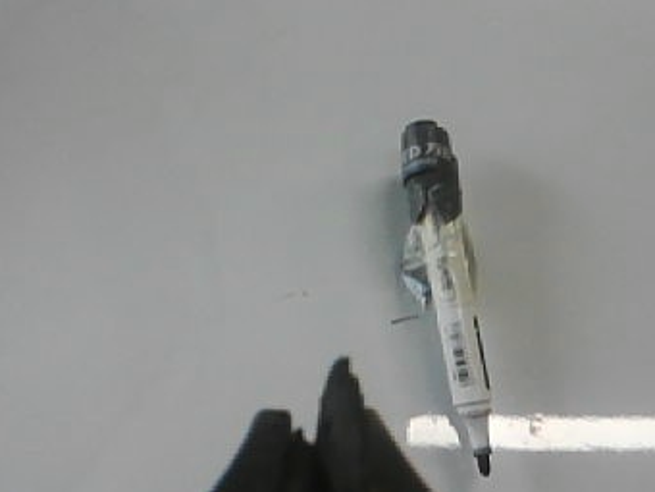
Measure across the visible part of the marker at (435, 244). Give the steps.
True span ≈ 11.4 cm
Edge pixels: (420, 120), (455, 411)
Span in the image = √((455 - 420)² + (411 - 120)²) = 293 px
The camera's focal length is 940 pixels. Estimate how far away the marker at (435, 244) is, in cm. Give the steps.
Depth = focal length · true span / span in the image = 940 · 11.4 / 293 = 36.6 cm
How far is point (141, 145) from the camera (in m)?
0.403
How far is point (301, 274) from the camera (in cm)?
38.8
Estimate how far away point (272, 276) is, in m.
0.388
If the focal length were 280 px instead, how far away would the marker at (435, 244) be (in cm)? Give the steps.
Depth = focal length · true span / span in the image = 280 · 11.4 / 293 = 10.9 cm
